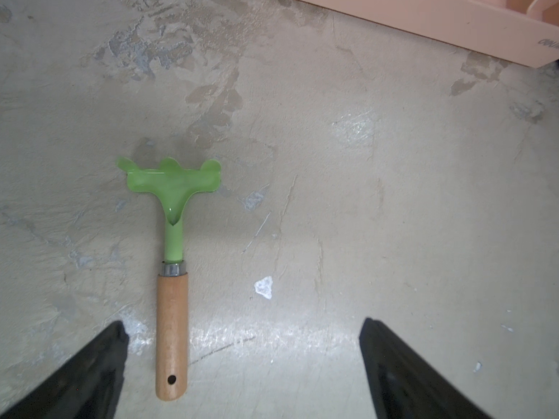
From the lens, the storage box near (527, 27) is about 0.215m away.
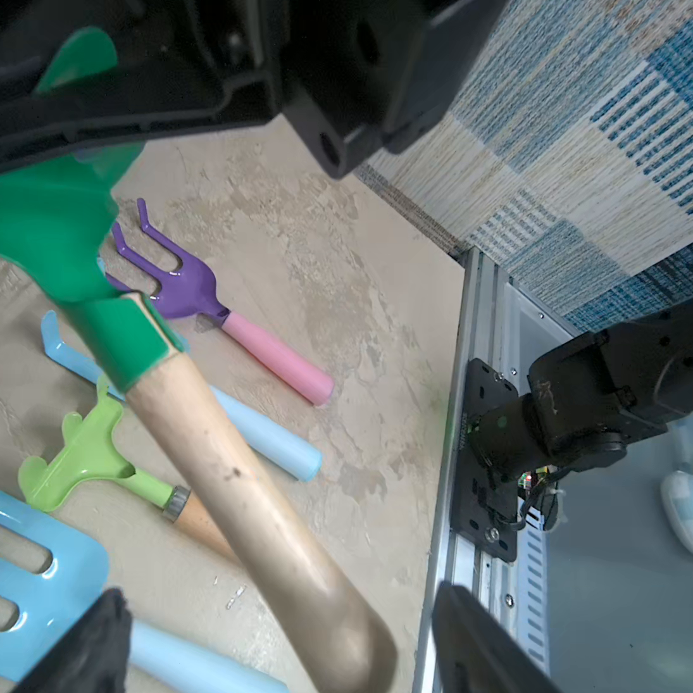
From the lens, the pale wooden handle near (195, 523) is about 0.253m away.
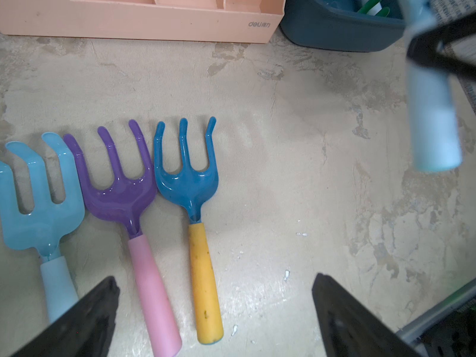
From the lens, the yellow handle near (207, 308) is about 0.187m away.
